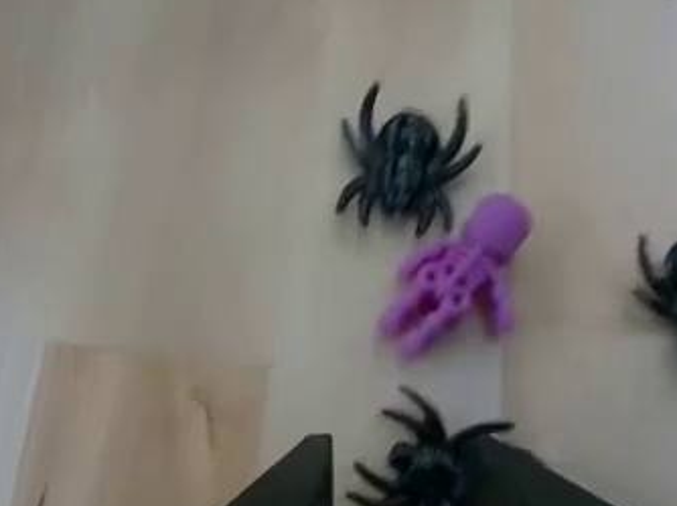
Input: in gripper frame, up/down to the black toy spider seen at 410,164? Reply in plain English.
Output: In the wrist camera image, the vertical offset of the black toy spider seen at 410,164 from the gripper's pointing line is 4.5 centimetres up.
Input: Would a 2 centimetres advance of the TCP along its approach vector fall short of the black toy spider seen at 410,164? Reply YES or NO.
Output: YES
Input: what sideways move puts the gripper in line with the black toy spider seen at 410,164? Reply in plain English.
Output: The left/right displacement of the black toy spider seen at 410,164 relative to the tool tip is 0.3 centimetres to the right.
